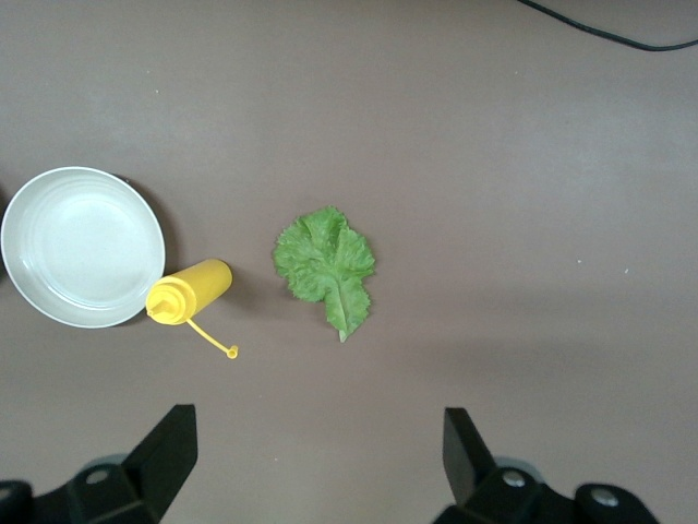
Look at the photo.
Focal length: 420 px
For an arm entering from the right edge of the camera's view, which of the lettuce leaf or the yellow squeeze bottle at 182,294 is first in line?
The lettuce leaf.
If the arm slides the lettuce leaf to the left in the image, does that move it away from or toward the yellow squeeze bottle at 182,294?
Toward.
